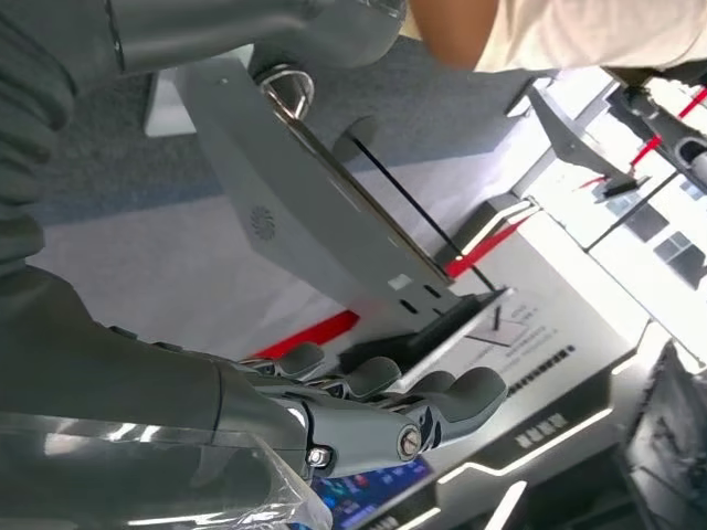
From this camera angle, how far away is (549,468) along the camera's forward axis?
5508mm

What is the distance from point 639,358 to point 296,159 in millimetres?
5039

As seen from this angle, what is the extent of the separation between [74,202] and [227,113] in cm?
59.4

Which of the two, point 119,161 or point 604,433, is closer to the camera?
point 119,161

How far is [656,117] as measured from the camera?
5.621 ft

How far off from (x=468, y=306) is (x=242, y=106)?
2.651 feet

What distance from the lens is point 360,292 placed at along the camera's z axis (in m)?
1.069

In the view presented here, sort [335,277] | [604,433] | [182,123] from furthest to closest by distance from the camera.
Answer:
[604,433], [182,123], [335,277]

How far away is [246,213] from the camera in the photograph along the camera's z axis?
4.029ft

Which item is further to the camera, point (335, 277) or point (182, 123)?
point (182, 123)

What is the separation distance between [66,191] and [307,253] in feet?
2.680

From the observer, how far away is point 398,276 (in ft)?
3.621

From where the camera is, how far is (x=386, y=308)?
1.048m

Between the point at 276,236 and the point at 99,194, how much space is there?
711 mm

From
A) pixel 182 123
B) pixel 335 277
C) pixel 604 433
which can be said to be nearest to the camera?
pixel 335 277

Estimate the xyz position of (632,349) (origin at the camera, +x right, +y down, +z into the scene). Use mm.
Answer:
(2970, 899, 4983)

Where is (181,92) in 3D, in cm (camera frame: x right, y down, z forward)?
(-47.7, -48.1, 133.1)

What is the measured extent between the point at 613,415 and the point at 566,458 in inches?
29.93

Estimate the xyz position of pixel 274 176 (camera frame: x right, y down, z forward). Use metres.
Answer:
(-0.196, -0.222, 1.192)

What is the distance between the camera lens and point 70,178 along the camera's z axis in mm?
1391

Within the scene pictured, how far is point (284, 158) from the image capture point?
1.239 metres

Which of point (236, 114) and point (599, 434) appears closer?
point (236, 114)

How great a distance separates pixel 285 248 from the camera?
46.25 inches
